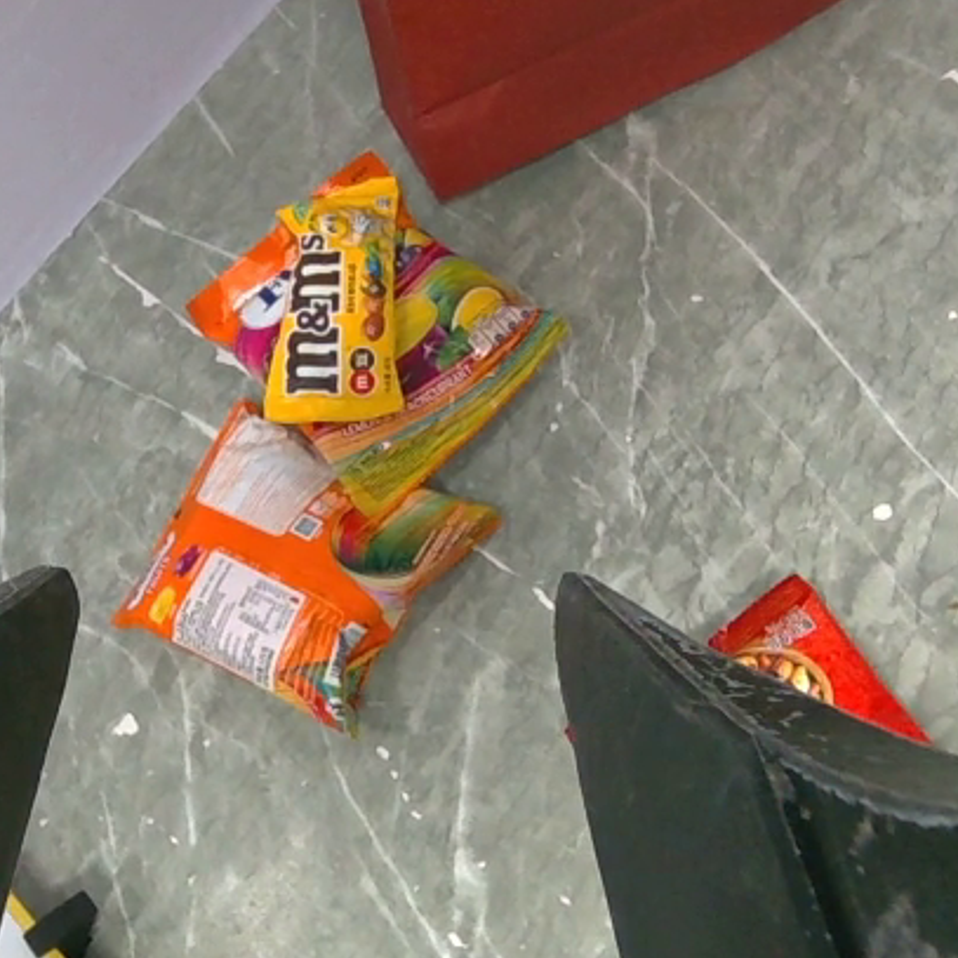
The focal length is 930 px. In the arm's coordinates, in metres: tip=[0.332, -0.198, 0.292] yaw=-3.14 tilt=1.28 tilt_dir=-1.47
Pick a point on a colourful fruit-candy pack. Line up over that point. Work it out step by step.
Colourful fruit-candy pack: at (469, 337)
Spot straight below the gripper: (560, 769)
Offset right in the picture: about -0.024 m
Offset up in the picture: about 0.195 m
Picture right, in the arm's axes = (cos(yaw), sin(yaw)) = (cos(-3.14), sin(-3.14)) = (-1.000, -0.002)
Picture up, in the arm's axes = (-sin(yaw), cos(yaw)) = (0.002, -1.000)
Move = offset right * picture right + offset up * picture up = -0.024 * (-1.000, -0.002) + 0.195 * (0.002, -1.000) = (0.024, -0.195) m
New position = tip + move = (0.332, -0.198) + (0.024, -0.195) = (0.356, -0.393) m
Length of the move = sqrt(0.024^2 + (-0.195)^2) = 0.196 m
Already lined up (within 0.02 m)? 0.196 >= 0.02, so no
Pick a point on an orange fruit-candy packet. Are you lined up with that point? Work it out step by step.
Orange fruit-candy packet: at (269, 582)
Spot straight below the gripper: (560, 769)
Offset right in the picture: about -0.119 m
Offset up in the picture: about 0.080 m
Picture right, in the arm's axes = (cos(yaw), sin(yaw)) = (cos(-3.14), sin(-3.14)) = (-1.000, -0.002)
Picture up, in the arm's axes = (-sin(yaw), cos(yaw)) = (0.002, -1.000)
Move = offset right * picture right + offset up * picture up = -0.119 * (-1.000, -0.002) + 0.080 * (0.002, -1.000) = (0.119, -0.080) m
New position = tip + move = (0.332, -0.198) + (0.119, -0.080) = (0.451, -0.278) m
Length of the move = sqrt(0.119^2 + (-0.080)^2) = 0.143 m
Lined up (within 0.02 m)? 0.143 >= 0.02, so no
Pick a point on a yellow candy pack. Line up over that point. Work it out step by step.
Yellow candy pack: at (333, 373)
Spot straight below the gripper: (560, 769)
Offset right in the picture: about -0.086 m
Offset up in the picture: about 0.177 m
Picture right, in the arm's axes = (cos(yaw), sin(yaw)) = (cos(-3.14), sin(-3.14)) = (-1.000, -0.002)
Picture up, in the arm's axes = (-sin(yaw), cos(yaw)) = (0.002, -1.000)
Move = offset right * picture right + offset up * picture up = -0.086 * (-1.000, -0.002) + 0.177 * (0.002, -1.000) = (0.086, -0.177) m
New position = tip + move = (0.332, -0.198) + (0.086, -0.177) = (0.418, -0.375) m
Length of the move = sqrt(0.086^2 + (-0.177)^2) = 0.197 m
Already lined up (within 0.02 m)? 0.197 >= 0.02, so no
